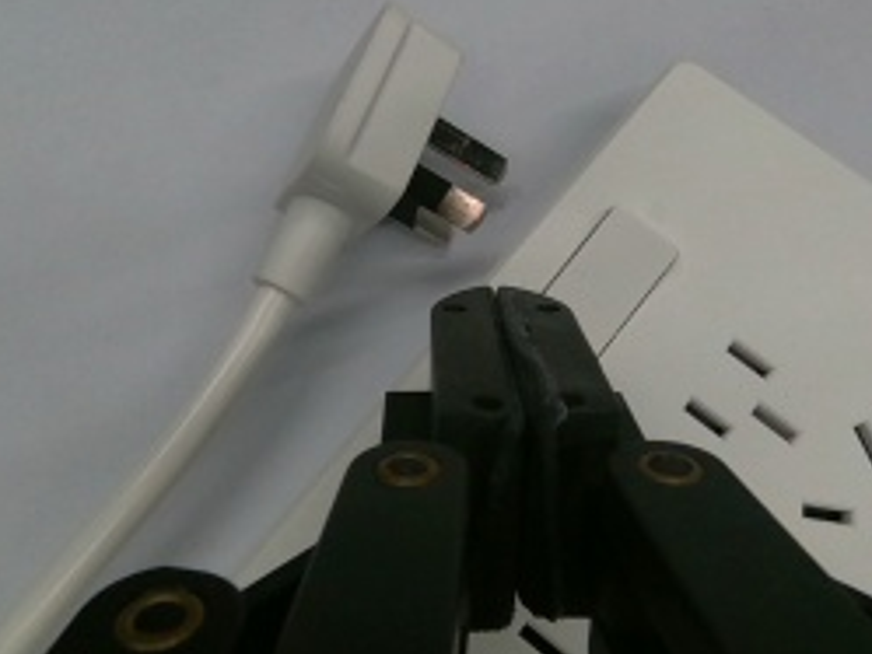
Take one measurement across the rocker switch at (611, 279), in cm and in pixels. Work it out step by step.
Real size ~ 1.4 cm
Opposite edges: (576, 251), (639, 301)
Size in pixels = sqrt((639 - 576)**2 + (301 - 251)**2) = 80 px
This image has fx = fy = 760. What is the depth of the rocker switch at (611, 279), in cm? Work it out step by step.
Distance from the camera = focal length * real size / size in pixels = 760 * 1.4 / 80 = 13.3 cm
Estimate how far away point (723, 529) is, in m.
0.066
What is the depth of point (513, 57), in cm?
16.8
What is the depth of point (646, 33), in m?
0.171
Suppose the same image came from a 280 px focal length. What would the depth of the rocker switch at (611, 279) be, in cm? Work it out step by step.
Distance from the camera = focal length * real size / size in pixels = 280 * 1.4 / 80 = 4.9 cm
